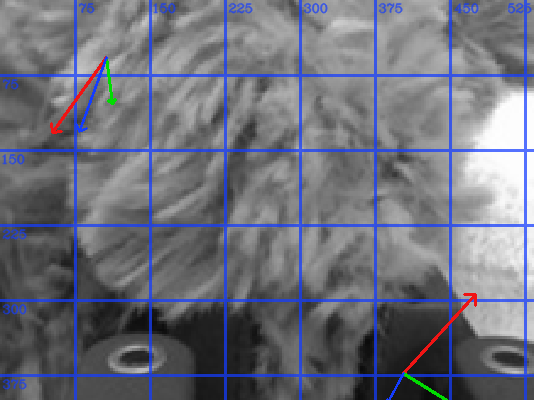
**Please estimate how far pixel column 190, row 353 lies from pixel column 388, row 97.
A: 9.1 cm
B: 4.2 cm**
B: 4.2 cm

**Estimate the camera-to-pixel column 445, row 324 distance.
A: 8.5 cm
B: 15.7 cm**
A: 8.5 cm

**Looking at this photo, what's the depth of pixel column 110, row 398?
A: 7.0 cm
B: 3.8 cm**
A: 7.0 cm

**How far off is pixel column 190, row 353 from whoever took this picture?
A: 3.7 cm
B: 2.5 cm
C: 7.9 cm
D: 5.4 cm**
C: 7.9 cm

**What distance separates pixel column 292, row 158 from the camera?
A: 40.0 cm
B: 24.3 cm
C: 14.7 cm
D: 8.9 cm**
D: 8.9 cm

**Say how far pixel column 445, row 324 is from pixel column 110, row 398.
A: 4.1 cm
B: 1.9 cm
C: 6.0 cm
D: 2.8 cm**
A: 4.1 cm

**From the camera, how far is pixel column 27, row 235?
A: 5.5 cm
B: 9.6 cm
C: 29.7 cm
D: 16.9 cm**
B: 9.6 cm

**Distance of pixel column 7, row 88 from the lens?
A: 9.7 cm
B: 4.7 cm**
A: 9.7 cm

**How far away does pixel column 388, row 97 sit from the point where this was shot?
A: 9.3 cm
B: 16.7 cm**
A: 9.3 cm

